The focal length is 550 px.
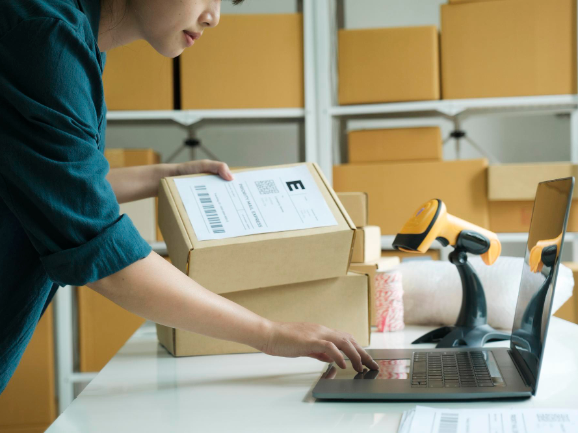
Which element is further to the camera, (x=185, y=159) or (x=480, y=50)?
(x=185, y=159)

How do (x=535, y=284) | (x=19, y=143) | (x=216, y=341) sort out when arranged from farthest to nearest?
(x=216, y=341), (x=535, y=284), (x=19, y=143)

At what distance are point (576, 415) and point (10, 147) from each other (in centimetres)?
60

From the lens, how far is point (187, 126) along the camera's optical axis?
234cm

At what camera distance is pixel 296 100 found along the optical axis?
1.94 metres

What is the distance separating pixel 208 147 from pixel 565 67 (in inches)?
56.0

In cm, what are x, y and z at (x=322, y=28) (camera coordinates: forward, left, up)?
(195, -12, 67)

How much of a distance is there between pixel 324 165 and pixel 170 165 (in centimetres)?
103

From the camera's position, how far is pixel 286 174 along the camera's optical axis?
3.07 feet

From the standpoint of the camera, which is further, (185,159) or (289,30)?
(185,159)

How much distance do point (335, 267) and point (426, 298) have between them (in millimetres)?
276

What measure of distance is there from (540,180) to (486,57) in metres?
0.44

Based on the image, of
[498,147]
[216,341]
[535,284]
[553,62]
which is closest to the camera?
[535,284]

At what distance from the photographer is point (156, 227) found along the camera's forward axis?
75.7 inches

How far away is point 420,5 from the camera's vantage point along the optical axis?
7.97 feet

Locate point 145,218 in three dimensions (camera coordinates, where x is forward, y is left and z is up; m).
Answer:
(1.91, 0.50, -0.01)

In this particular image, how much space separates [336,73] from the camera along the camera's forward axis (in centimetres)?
202

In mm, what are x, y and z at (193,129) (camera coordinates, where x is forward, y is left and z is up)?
(2344, 408, 372)

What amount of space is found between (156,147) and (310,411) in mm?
2022

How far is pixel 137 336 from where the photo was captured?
3.55ft

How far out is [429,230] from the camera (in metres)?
0.88

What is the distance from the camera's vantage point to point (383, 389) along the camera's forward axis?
634 millimetres

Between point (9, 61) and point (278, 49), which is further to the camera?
point (278, 49)
